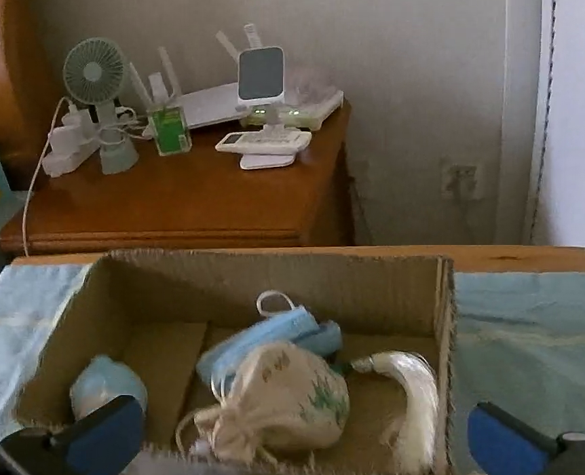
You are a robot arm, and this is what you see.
nearest to cam (point <42, 321>|point <328, 393>): Point <328, 393>.
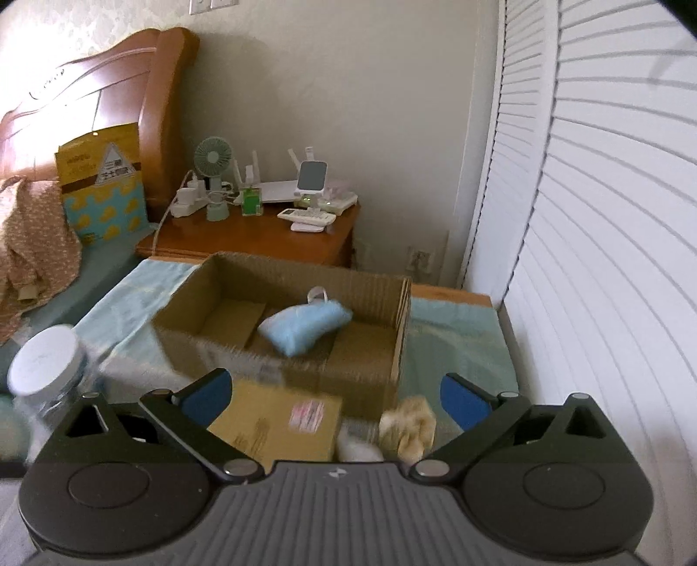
nearest to cam (point <480, 110>|point <427, 199>): Point <480, 110>.
